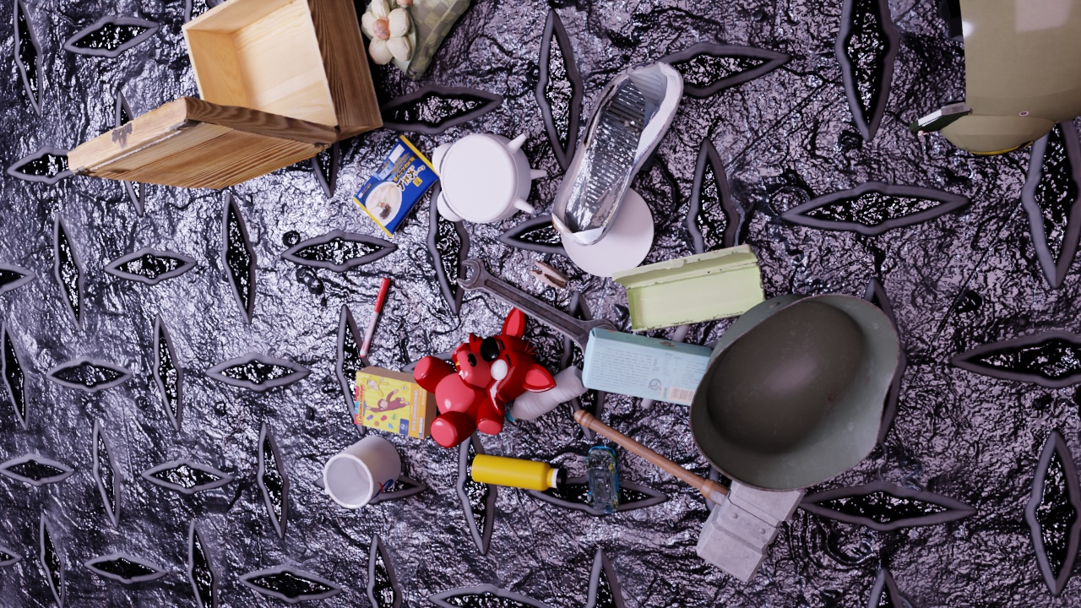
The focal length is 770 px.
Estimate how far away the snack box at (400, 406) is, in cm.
124.9
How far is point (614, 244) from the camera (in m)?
1.093
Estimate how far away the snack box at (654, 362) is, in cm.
106.6
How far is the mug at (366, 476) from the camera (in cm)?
126.9
